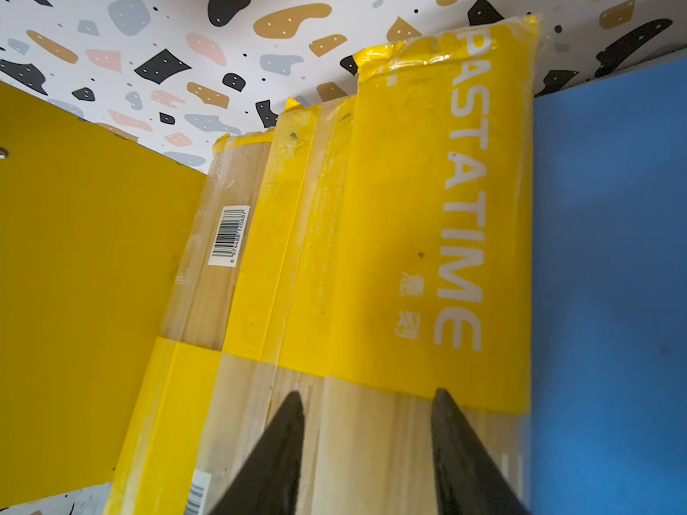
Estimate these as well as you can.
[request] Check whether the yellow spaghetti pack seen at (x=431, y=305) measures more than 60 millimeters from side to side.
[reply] Yes
